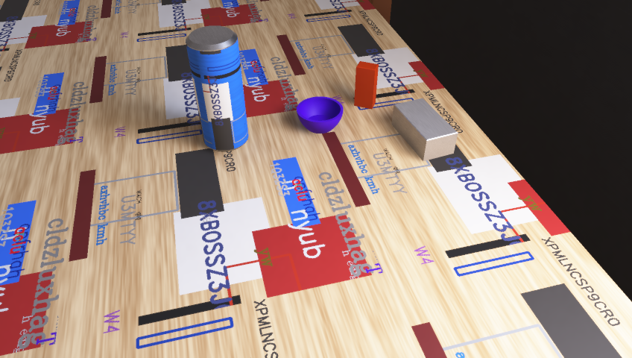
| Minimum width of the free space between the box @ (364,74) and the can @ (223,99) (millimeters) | 147 |
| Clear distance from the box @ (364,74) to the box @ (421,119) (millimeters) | 41 |
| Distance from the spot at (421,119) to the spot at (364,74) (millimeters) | 96 |
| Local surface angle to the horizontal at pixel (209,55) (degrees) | 90 |
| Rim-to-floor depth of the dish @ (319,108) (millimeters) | 20 |
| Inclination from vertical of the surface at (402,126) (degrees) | 0 |
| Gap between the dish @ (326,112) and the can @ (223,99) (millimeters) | 61 |
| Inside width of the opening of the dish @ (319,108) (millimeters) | 50 |
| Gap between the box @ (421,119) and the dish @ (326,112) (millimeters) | 60 |
